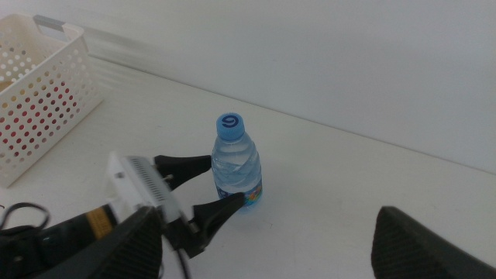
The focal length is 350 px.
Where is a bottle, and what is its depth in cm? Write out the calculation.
Pixel: (237, 162)
Edges: (212, 160), (259, 158)
Size in pixels = sqrt((259 - 212)^2 + (160 - 158)^2) = 47 px
Real size ≈ 5.8 cm
Distance from the camera = focal length * real size / size in pixels = 350 * 5.8 / 47 = 43.2 cm
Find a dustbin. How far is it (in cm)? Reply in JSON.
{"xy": [39, 92], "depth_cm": 52.6}
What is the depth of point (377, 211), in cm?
49.0
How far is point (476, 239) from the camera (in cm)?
45.5
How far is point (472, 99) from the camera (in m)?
0.453
